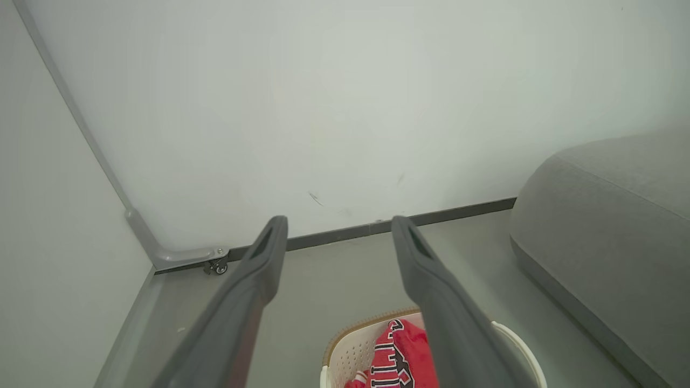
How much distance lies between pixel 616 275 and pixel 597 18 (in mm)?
686

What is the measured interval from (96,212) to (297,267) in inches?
19.93

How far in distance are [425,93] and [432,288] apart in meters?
0.71

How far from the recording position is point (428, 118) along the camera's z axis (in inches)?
28.37

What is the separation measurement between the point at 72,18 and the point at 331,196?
0.70 metres

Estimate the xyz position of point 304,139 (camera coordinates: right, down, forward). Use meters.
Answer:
(-0.108, -0.173, 0.695)

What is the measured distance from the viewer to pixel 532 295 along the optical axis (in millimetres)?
654

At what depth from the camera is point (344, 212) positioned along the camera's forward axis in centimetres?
83.4

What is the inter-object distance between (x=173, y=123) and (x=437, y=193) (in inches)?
30.50

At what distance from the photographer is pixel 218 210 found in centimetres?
74.8

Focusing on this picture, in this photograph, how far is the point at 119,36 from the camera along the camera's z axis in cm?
52.1

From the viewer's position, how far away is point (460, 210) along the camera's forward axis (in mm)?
923

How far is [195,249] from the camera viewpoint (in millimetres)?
782

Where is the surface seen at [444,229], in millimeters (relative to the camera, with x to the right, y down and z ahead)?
(341, 84, 900)

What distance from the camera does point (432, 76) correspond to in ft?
2.18

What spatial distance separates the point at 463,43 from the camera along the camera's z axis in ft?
2.08

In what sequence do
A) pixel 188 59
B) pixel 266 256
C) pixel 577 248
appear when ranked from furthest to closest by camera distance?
pixel 188 59, pixel 577 248, pixel 266 256

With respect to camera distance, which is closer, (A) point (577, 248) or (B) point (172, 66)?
(A) point (577, 248)

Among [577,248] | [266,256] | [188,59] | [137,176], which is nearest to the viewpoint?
[266,256]

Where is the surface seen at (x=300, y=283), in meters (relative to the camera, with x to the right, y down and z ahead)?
(-0.129, 0.224, 0.745)

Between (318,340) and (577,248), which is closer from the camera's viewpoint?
(577,248)

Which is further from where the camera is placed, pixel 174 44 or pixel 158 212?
pixel 158 212

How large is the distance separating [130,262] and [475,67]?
101.5 cm
